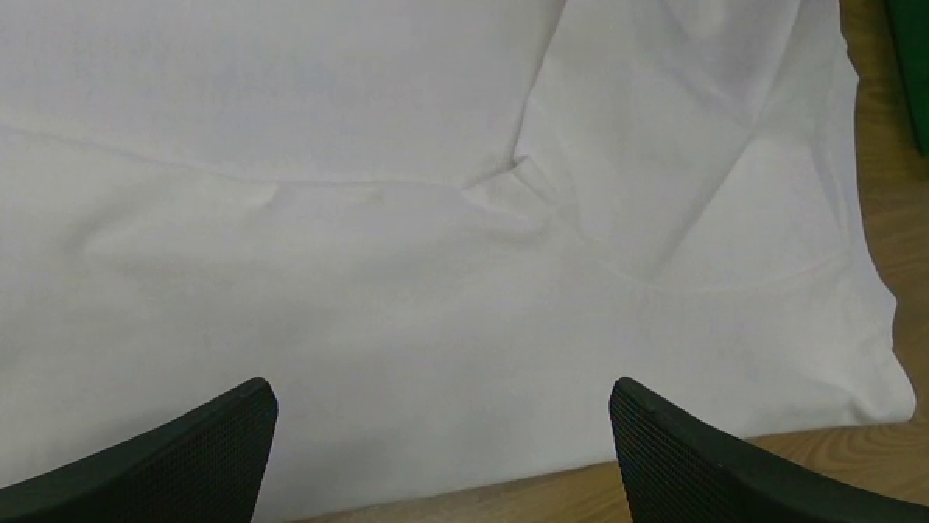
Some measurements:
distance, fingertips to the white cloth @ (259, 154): 106 millimeters.
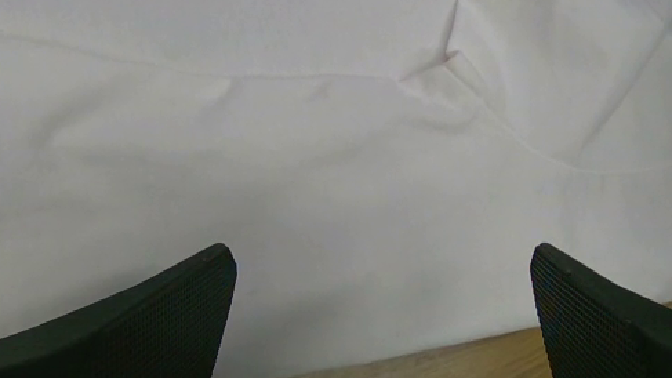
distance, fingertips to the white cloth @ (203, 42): 105 millimeters.
